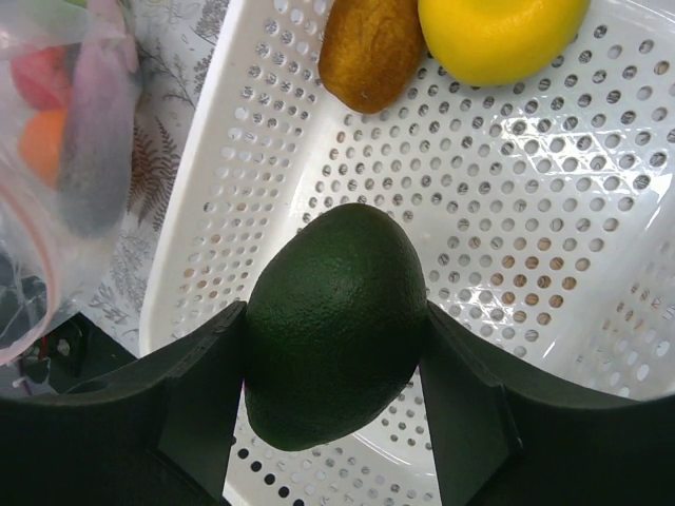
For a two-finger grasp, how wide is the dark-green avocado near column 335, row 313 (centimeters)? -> The dark-green avocado near column 335, row 313: about 5.4 cm.
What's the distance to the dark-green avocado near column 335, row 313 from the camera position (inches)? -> I'd say 4.4 in.
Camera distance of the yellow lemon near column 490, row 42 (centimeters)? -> The camera is 17.5 cm from the yellow lemon near column 490, row 42.
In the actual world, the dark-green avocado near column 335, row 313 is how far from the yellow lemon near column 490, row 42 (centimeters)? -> Best guess: 14.1 cm.
